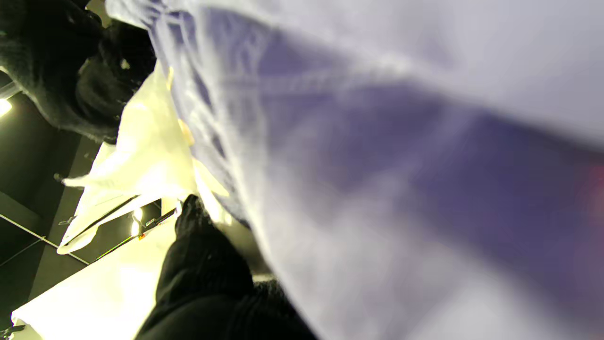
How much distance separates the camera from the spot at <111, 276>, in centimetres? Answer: About 86 centimetres from the camera.
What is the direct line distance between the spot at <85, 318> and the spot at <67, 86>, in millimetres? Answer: Close to 1025 millimetres.
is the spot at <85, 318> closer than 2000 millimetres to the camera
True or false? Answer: True.
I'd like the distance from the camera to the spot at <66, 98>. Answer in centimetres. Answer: I'd say 12 centimetres.
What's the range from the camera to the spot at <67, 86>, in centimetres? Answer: The spot at <67, 86> sits about 12 centimetres away.
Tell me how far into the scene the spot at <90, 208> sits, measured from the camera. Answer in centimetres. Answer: It's about 145 centimetres away.
